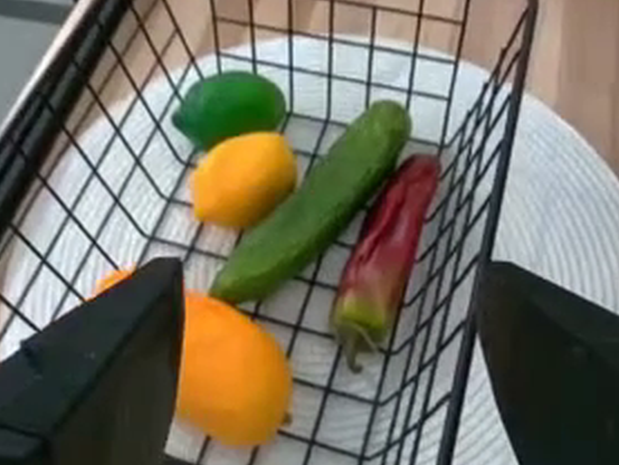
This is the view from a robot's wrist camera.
Operator: Going straight to the red chilli from the green fruit at pixel column 229, row 108, does the wrist move toward the image's left or right side?
Robot: Right
Operator: A tight bounding box around the red chilli must grow to also include the lemon. Which side edge has to be pushed outward, the left or right one?
Robot: Left
Operator: Knock the cucumber into the orange mango: which way does the orange mango go on camera, left or right?
Robot: Left
Operator: Sweeping a ruler's edge top-to-bottom across the picture, which object does it meet first, the cucumber or the green fruit at pixel column 229, row 108?
Robot: The green fruit
Operator: A point one quarter of the way from the orange mango toward the cucumber lies on which side of the orange mango, right or left?
Robot: Right
